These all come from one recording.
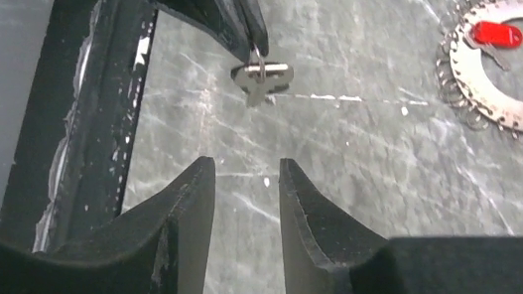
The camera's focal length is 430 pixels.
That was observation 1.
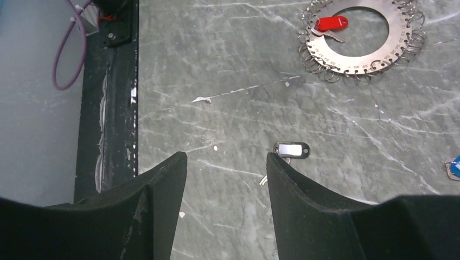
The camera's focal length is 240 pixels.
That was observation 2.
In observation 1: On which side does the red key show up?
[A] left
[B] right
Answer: B
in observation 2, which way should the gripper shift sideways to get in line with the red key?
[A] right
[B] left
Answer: A
